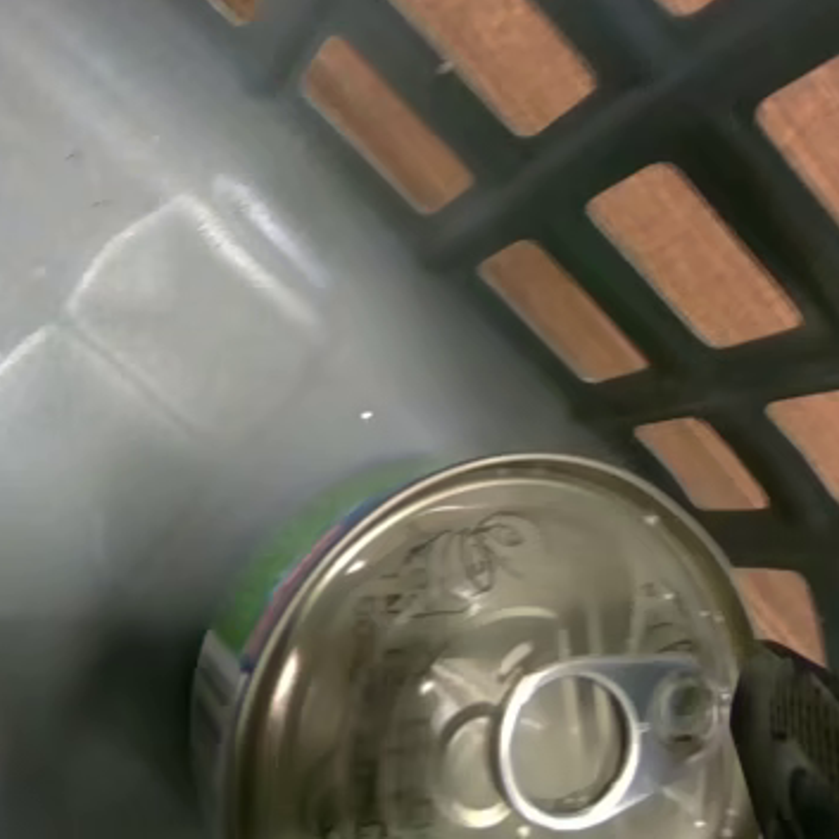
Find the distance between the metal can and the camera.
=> 9.1 cm.
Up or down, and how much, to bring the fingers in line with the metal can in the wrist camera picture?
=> Up by 0.7 cm.
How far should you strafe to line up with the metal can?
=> Right by 1.3 cm.
